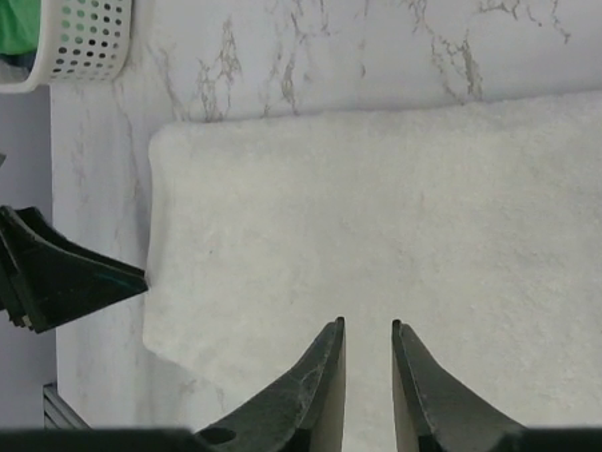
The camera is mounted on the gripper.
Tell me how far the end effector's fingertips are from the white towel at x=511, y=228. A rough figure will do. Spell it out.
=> Eleven centimetres.
